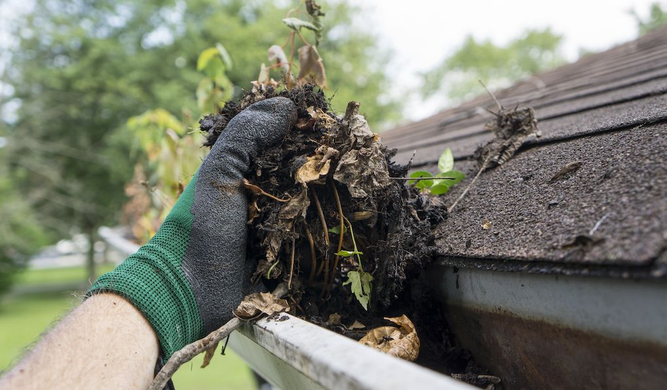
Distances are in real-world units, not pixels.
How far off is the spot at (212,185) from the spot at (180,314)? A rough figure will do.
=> The distance of the spot at (180,314) from the spot at (212,185) is about 9 centimeters.
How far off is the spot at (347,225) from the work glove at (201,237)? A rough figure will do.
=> The distance of the work glove at (201,237) from the spot at (347,225) is about 10 centimeters.
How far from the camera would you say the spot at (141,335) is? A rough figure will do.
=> The estimated depth of the spot at (141,335) from the camera is 36 centimeters.
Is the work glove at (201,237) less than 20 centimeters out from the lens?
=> no
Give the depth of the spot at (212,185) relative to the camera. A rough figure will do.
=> By my estimate, the spot at (212,185) is 40 centimeters from the camera.
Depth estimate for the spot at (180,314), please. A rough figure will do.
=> The picture puts the spot at (180,314) at a depth of 38 centimeters.
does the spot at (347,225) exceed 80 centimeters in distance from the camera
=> no
